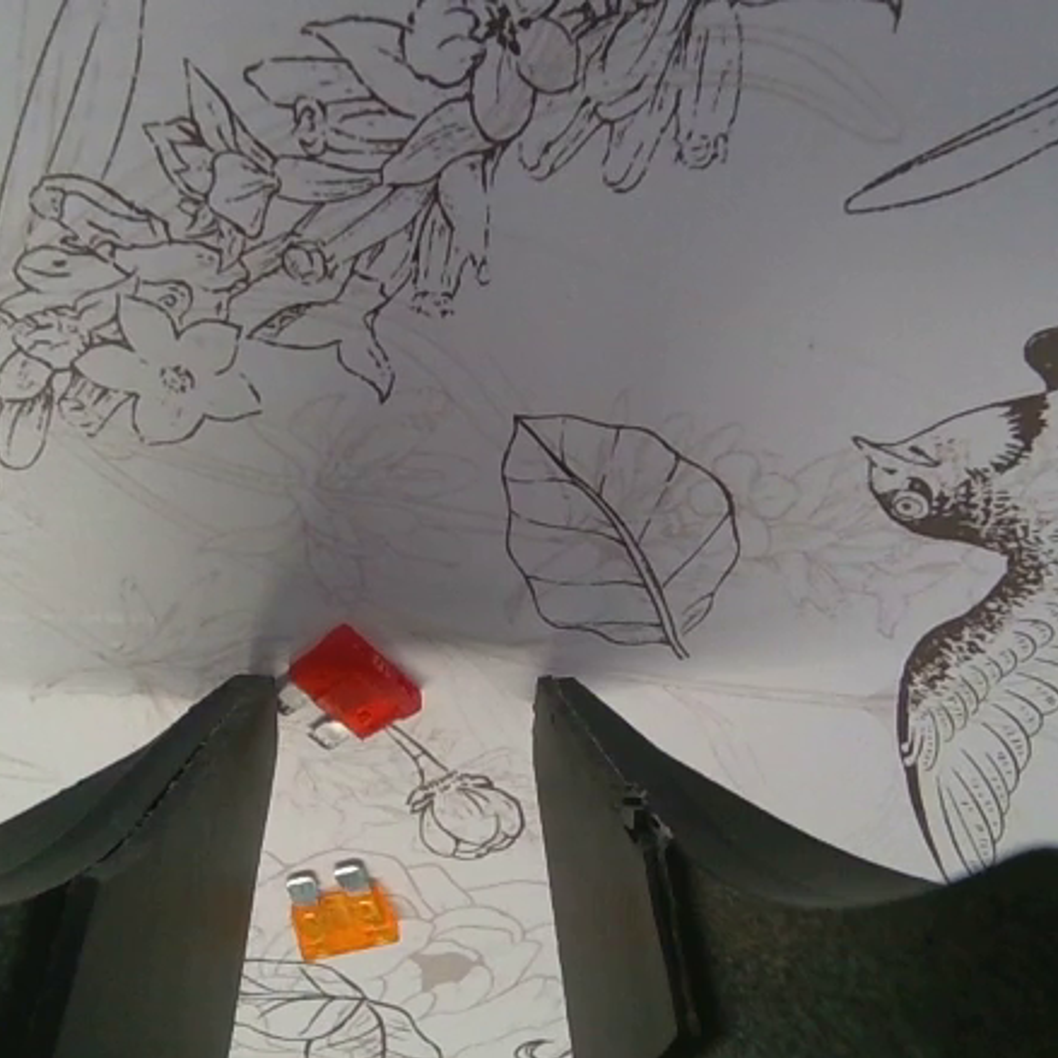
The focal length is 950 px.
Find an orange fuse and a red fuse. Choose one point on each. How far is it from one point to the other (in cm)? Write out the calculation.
Orange fuse: pixel (350, 917), depth ≈ 17.7 cm
Red fuse: pixel (345, 676), depth ≈ 14.8 cm
Offset across the image ≈ 4.8 cm
Depth offset = 17.7 − 14.8 = 2.9 cm
Distance = √(offset across the image² + depth offset²) = √(4.8² + 2.9²) = 5.6 cm
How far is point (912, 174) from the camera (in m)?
0.117
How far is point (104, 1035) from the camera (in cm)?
6.7
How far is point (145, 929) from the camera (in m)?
0.077
